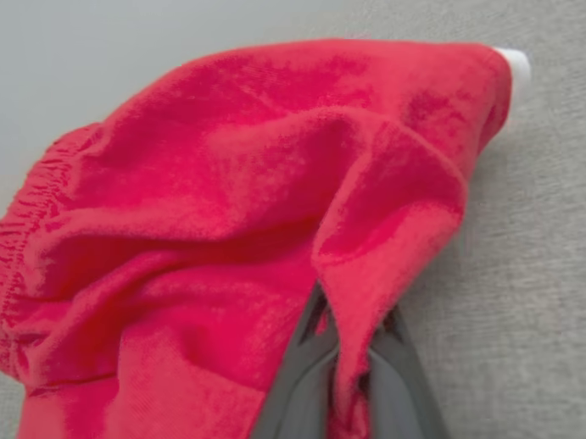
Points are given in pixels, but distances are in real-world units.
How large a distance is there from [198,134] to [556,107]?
115 mm

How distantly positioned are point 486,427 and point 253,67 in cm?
10.2

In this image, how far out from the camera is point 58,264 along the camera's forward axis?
0.400 ft

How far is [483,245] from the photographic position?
0.11 meters

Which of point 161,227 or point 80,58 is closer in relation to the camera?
point 161,227

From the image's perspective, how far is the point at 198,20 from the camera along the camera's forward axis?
1.893ft

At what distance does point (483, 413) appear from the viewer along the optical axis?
9.3 cm

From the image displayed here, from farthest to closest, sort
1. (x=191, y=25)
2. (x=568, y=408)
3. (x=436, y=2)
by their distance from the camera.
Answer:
1. (x=191, y=25)
2. (x=436, y=2)
3. (x=568, y=408)

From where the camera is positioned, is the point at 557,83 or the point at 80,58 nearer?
the point at 557,83

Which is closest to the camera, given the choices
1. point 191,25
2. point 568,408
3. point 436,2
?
point 568,408

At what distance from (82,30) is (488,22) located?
0.61 metres

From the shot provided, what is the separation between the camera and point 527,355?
0.308 feet

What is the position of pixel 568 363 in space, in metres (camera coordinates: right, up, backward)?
(0.063, -0.034, -0.089)

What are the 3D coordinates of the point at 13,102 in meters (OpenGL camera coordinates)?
(-0.464, 0.195, -0.728)

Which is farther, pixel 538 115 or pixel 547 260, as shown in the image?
pixel 538 115

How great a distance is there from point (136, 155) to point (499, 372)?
0.11 m

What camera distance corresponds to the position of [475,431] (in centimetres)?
9.2

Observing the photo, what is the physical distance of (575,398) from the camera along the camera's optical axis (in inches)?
3.33

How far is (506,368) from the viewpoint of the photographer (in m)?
0.10

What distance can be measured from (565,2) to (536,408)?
16.4 centimetres

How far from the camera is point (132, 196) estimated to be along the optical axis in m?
0.12

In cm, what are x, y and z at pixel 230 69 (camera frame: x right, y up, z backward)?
(-1.6, 3.8, -10.5)

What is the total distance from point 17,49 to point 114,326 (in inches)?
27.15
